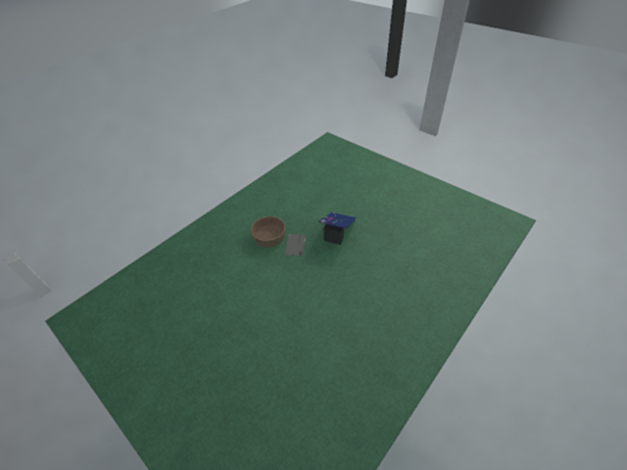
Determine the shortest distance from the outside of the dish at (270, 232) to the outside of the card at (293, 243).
around 11 millimetres
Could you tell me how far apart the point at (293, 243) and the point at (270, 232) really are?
around 86 millimetres
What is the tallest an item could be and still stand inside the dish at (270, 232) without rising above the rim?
around 32 millimetres
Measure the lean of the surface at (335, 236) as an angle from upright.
around 1 degree
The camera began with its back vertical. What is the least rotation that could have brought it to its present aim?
around 47 degrees
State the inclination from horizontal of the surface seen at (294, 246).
around 0 degrees
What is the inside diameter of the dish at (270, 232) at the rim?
around 100 millimetres
